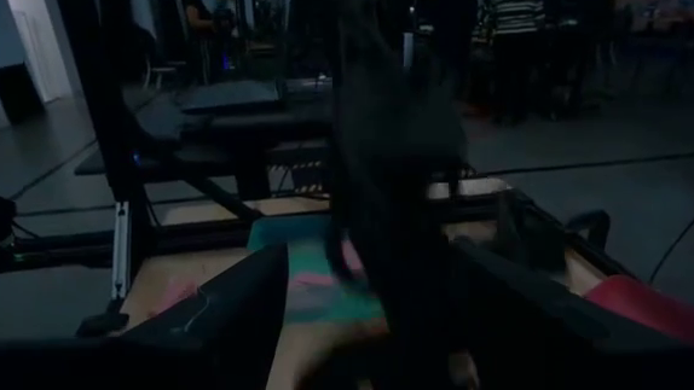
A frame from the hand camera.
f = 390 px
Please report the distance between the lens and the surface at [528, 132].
12.8 ft
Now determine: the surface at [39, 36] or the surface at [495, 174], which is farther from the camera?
the surface at [39, 36]
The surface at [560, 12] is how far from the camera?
13.7 ft
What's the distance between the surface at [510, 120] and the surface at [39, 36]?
18.8 ft
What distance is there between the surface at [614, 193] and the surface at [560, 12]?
8.0 ft
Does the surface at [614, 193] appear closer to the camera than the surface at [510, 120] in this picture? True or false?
true
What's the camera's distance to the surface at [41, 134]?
13.8 ft
